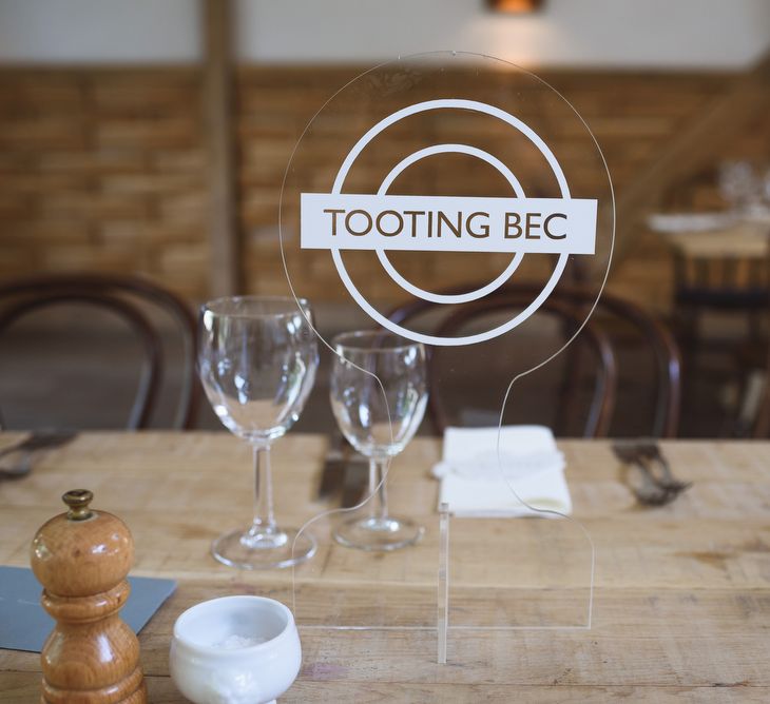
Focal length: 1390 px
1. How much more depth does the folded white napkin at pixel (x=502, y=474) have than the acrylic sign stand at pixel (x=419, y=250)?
196 mm
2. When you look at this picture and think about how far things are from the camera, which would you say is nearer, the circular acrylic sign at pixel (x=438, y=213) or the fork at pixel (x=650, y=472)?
the circular acrylic sign
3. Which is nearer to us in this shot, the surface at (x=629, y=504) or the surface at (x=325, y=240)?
the surface at (x=325, y=240)
